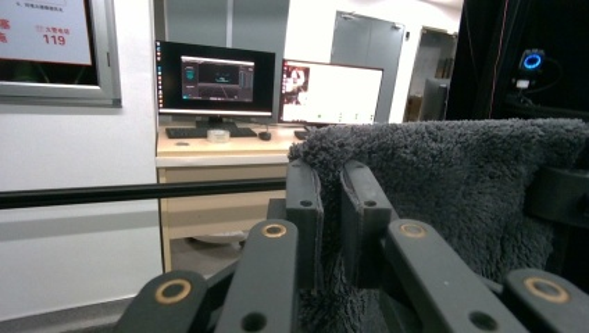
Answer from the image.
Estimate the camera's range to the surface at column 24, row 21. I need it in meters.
Approximately 0.898m.
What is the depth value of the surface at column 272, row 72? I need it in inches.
Approximately 65.9in.
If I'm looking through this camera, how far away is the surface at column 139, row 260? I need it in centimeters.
Approximately 128.0cm.
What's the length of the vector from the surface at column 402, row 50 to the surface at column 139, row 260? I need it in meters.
Approximately 4.984m.
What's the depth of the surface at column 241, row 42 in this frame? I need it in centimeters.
Approximately 174.8cm.
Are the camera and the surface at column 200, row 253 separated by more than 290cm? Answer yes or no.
No.
